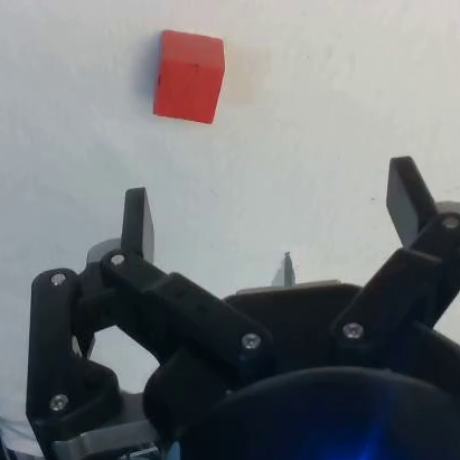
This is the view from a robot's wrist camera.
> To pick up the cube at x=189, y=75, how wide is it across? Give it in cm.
5.1cm
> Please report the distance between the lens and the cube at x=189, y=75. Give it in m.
0.518m
